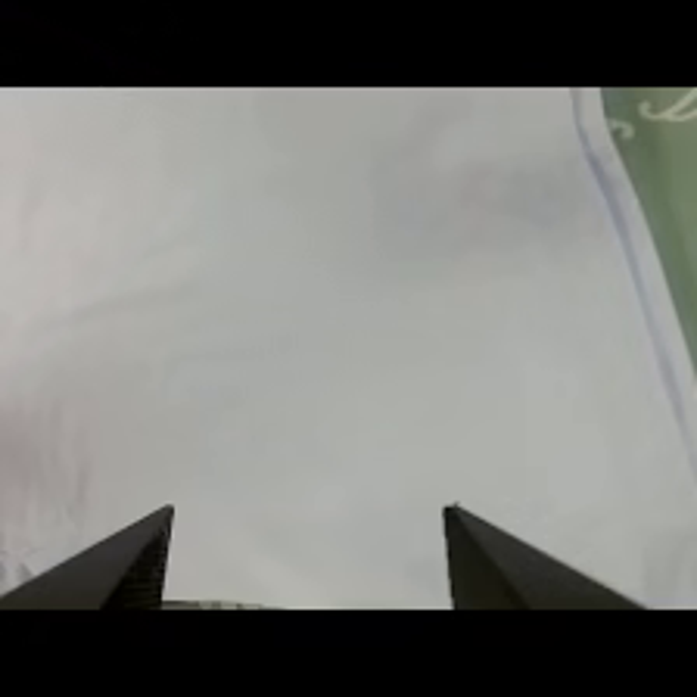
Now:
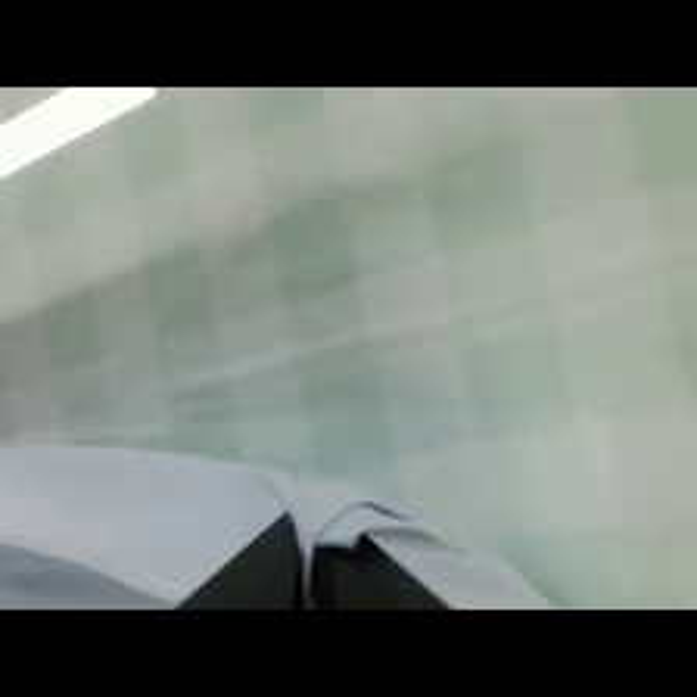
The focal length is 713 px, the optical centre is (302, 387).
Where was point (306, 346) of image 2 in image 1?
out of view
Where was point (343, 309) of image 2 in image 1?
out of view
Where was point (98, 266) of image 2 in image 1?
out of view
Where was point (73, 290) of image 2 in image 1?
out of view
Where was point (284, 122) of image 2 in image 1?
out of view
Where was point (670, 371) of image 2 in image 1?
out of view
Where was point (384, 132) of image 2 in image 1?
out of view
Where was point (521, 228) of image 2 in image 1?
out of view
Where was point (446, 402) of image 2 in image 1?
out of view
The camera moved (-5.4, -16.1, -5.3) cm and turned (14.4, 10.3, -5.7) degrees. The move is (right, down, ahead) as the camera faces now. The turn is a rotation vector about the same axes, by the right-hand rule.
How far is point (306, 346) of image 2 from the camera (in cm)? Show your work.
Same point in image 1: out of view, so can't triangulate
Estimated depth ~ 34.1 cm
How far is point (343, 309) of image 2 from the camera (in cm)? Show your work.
Same point in image 1: out of view, so can't triangulate
Estimated depth ~ 33.1 cm
